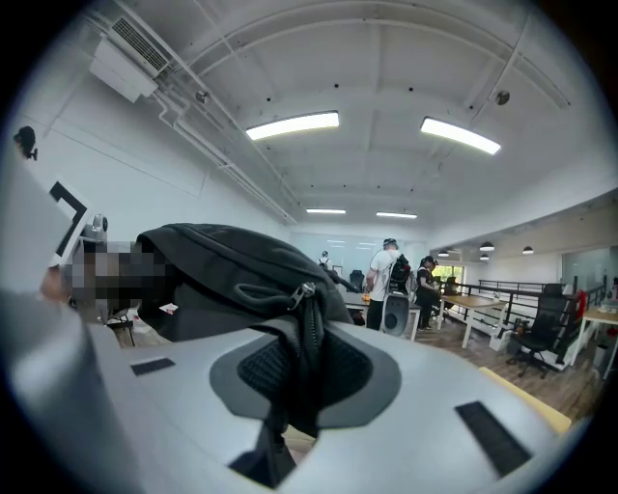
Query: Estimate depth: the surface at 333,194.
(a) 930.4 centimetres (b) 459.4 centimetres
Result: (b)
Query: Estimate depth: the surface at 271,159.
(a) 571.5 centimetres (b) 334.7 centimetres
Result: (b)
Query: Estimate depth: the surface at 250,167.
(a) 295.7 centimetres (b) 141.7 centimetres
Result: (a)
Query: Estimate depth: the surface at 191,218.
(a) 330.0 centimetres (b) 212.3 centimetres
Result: (b)
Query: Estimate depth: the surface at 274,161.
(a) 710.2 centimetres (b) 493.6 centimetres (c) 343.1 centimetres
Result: (c)
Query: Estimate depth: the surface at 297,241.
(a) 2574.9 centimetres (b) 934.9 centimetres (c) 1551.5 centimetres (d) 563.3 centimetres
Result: (d)
